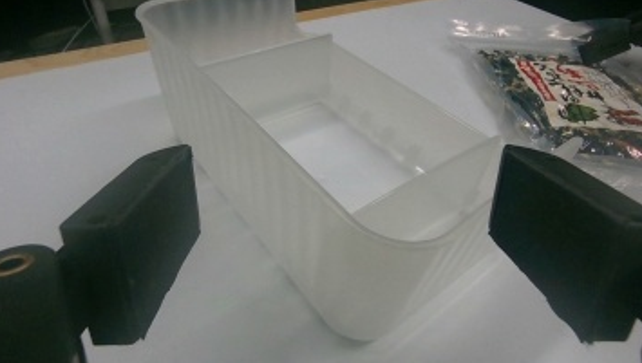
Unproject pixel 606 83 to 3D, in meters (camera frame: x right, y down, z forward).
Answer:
(0.278, -0.095, 0.379)

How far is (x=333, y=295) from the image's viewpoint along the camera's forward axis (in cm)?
16.6

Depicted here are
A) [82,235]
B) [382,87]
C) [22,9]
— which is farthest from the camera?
[22,9]

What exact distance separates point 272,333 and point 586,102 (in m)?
0.336

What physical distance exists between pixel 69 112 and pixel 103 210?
291 mm

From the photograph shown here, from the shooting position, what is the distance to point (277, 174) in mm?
157

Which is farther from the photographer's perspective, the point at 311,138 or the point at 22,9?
the point at 22,9

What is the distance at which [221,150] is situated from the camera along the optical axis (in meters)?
0.211

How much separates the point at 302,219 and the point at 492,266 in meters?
0.137

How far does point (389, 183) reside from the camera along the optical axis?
276mm

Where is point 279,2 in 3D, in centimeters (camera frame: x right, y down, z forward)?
(-3.2, -13.6, 29.8)

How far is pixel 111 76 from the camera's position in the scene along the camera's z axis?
35.2cm

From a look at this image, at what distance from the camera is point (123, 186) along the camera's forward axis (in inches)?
3.13

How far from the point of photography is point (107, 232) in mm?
66

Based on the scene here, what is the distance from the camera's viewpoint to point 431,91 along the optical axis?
37.8 centimetres

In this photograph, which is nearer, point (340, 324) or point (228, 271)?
point (340, 324)

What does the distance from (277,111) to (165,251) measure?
0.800 ft

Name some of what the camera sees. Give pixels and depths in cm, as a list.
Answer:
- bag (585, 98): 35.1 cm
- empty translucent plastic container (245, 143): 17.5 cm
